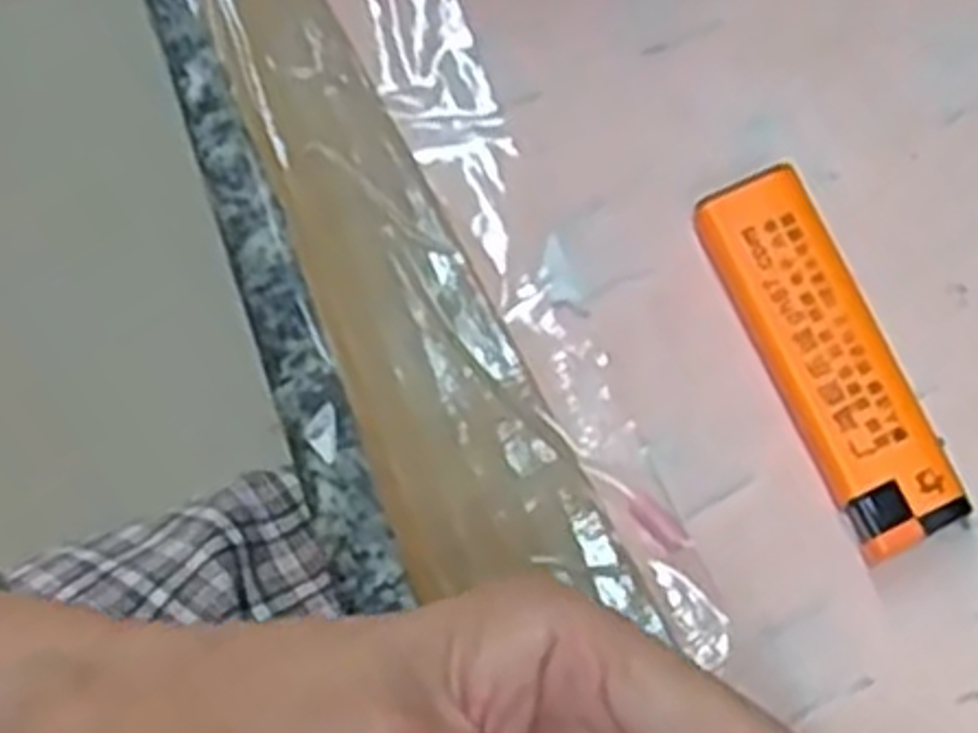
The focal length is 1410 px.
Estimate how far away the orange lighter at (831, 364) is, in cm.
28.5
